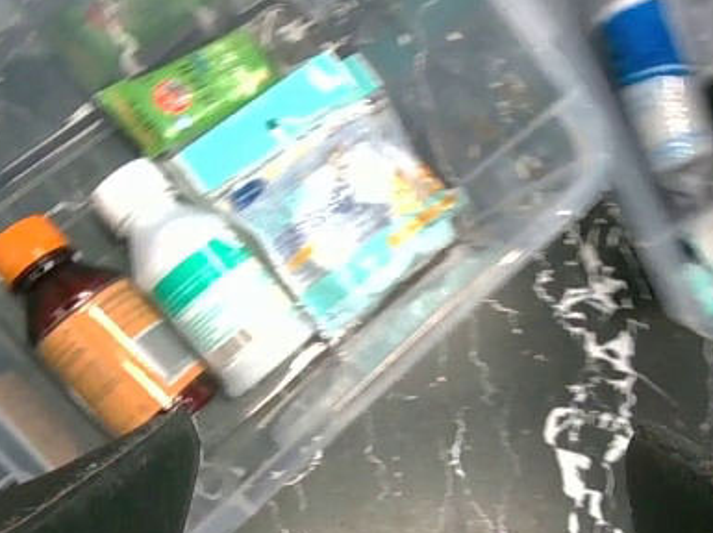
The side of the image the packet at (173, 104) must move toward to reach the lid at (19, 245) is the left.
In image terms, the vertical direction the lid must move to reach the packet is up.
